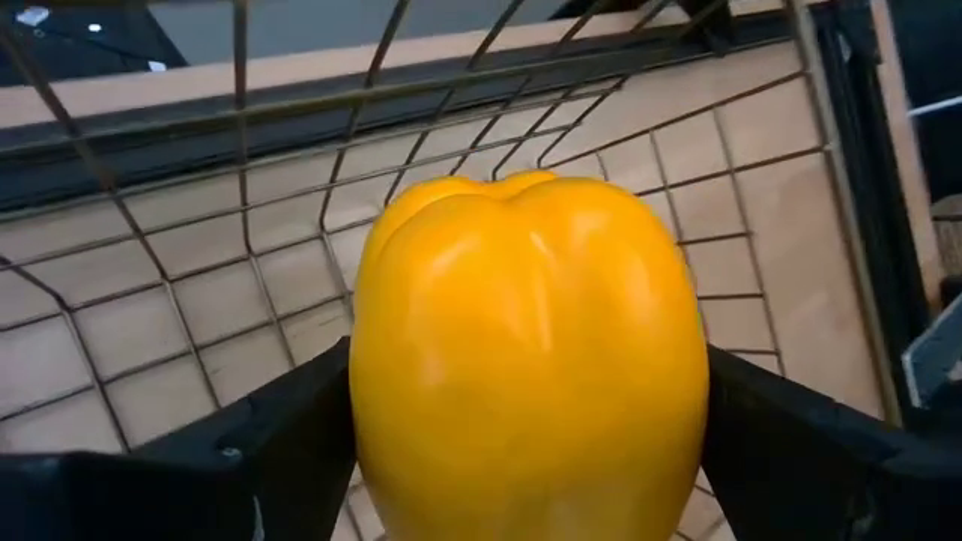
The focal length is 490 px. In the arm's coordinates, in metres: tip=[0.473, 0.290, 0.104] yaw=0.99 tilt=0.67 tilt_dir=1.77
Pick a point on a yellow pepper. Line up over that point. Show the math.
Yellow pepper: pixel (525, 361)
Spot straight below the gripper: (530, 360)
Gap right in the image ≈ -0.016 m
Gap up in the image ≈ 0.002 m
Image right, in the arm's axes = (cos(yaw), sin(yaw)) = (cos(0.99), sin(0.99)) = (0.549, 0.836)
Image up, in the arm's axes = (-sin(yaw), cos(yaw)) = (-0.836, 0.549)
Move = gap right × image right + gap up × image up = -0.016 × (0.549, 0.836) + 0.002 × (-0.836, 0.549) = (-0.010, -0.012) m
New position = tip + move = (0.473, 0.290) + (-0.010, -0.012) = (0.463, 0.278) m
Length of the move = √((-0.010)² + (-0.012)²) = 0.016 m
Lined up before moving (within 0.02 m)? 0.016 < 0.02, so yes
